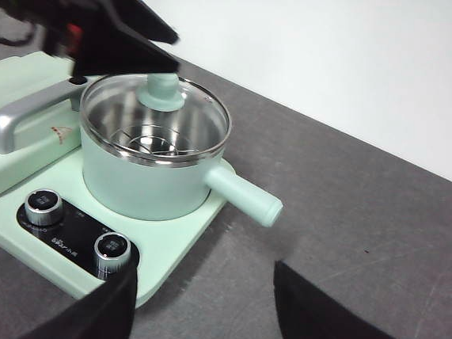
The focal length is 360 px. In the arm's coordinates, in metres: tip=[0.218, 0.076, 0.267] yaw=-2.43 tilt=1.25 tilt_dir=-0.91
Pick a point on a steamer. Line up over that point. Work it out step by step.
Steamer: pixel (153, 176)
Going straight down, the gripper lands: below the picture
Error right in the picture: about -0.031 m
Error up in the picture: about 0.193 m
Picture right, in the arm's axes = (cos(yaw), sin(yaw)) = (cos(-2.43), sin(-2.43)) = (-0.757, -0.653)
Picture up, in the arm's axes = (-sin(yaw), cos(yaw)) = (0.653, -0.757)
Move = error right * picture right + error up * picture up = -0.031 * (-0.757, -0.653) + 0.193 * (0.653, -0.757) = (0.149, -0.126) m
Goal = tip + move = (0.218, 0.076) + (0.149, -0.126) = (0.367, -0.050) m
Length of the move = sqrt(0.149^2 + (-0.126)^2) = 0.195 m
Lined up before moving (within 0.02 m)? 0.195 >= 0.02, so no
